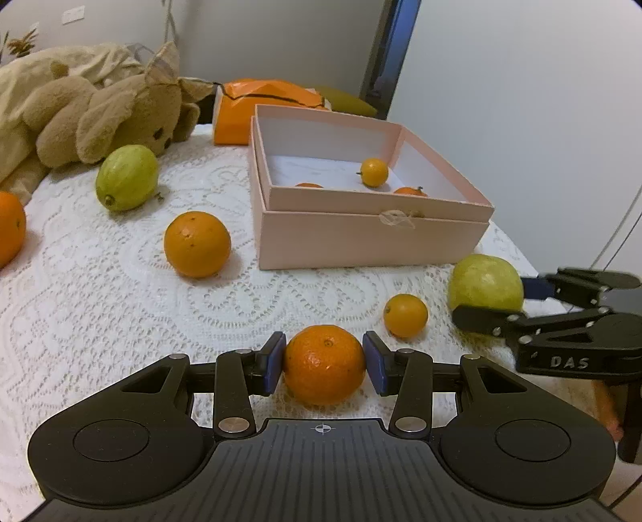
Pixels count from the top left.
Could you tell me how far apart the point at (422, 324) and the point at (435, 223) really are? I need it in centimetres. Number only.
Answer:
8.2
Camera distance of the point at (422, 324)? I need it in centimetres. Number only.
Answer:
18.7
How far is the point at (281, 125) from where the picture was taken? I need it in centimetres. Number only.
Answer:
32.4
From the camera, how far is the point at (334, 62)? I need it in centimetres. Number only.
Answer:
161.3
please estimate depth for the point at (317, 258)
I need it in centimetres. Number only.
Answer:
21.8
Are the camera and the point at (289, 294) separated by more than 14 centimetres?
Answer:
Yes
